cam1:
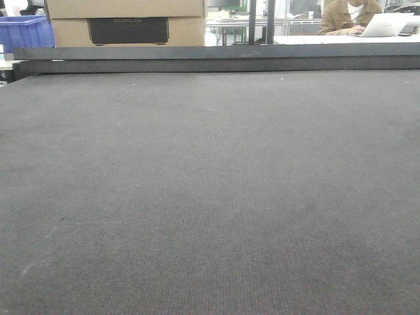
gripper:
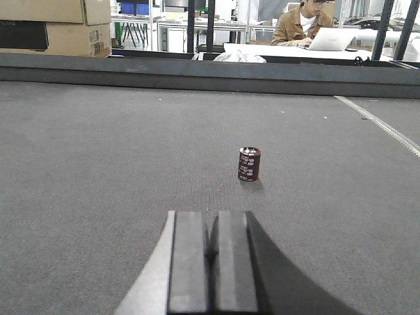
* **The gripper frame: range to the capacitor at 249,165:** 17.7 inches
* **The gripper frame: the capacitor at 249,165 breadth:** 1.1 inches
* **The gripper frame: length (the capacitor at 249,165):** 1.9 inches
